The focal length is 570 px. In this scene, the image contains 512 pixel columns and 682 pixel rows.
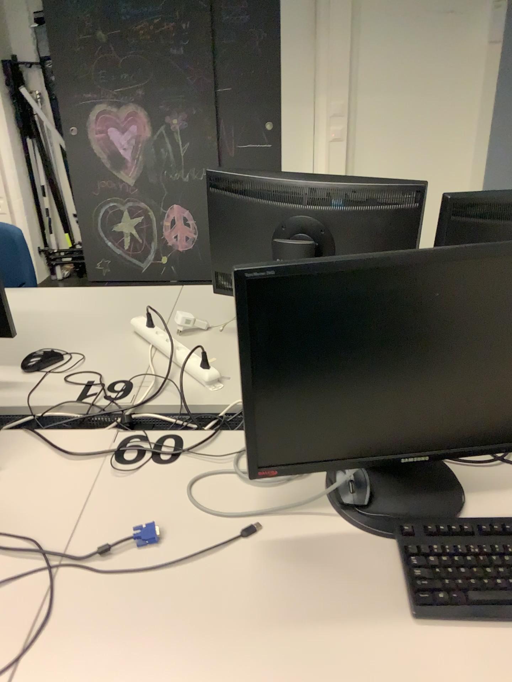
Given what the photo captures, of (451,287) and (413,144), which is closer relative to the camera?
(451,287)

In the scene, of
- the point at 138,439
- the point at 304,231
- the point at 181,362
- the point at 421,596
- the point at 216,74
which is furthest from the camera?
the point at 216,74

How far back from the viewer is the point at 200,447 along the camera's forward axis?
120 centimetres

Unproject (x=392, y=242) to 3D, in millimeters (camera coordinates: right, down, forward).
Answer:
(334, -222, 1381)

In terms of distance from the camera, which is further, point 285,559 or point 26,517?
point 26,517

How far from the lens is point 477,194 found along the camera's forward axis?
4.43 ft

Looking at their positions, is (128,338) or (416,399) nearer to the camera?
(416,399)

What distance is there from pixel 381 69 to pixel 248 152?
98cm

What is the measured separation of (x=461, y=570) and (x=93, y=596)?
56cm

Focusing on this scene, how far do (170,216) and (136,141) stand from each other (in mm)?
532

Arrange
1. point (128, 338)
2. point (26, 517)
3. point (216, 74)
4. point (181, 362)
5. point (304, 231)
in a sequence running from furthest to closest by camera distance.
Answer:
1. point (216, 74)
2. point (128, 338)
3. point (181, 362)
4. point (304, 231)
5. point (26, 517)

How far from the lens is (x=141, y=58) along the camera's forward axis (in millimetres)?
3549

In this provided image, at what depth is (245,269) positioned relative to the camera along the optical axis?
0.80 m

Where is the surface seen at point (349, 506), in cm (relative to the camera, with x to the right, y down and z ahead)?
(17, 31, 100)

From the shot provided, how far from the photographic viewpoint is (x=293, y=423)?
0.91 m

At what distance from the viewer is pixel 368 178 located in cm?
136

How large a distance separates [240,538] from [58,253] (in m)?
3.74

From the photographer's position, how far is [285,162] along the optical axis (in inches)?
151

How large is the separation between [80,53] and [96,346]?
2.72 metres

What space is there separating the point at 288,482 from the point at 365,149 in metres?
3.09

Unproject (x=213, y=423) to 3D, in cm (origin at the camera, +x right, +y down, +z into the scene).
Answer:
(-10, 21, 130)

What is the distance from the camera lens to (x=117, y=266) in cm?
418

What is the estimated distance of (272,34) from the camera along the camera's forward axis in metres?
3.49
